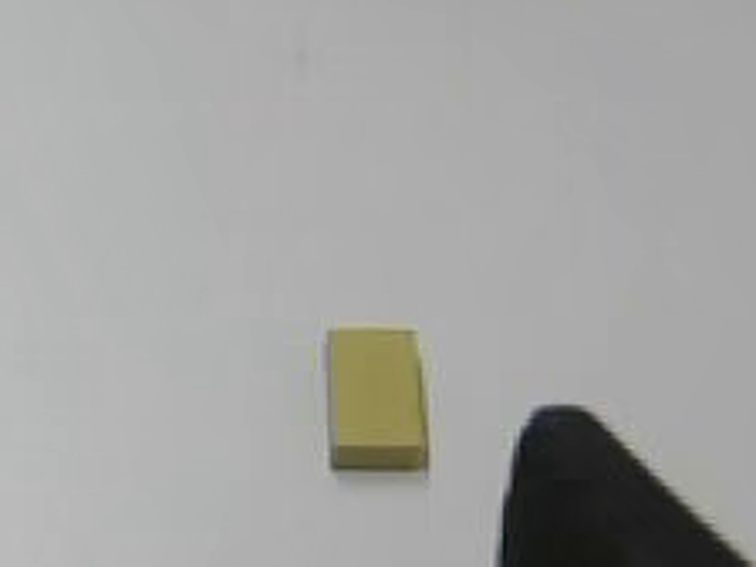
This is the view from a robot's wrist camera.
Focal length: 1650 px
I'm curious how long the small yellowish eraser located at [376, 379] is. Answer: 3.3 centimeters or so.
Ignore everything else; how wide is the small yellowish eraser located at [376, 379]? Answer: That'd be about 2.1 centimeters.
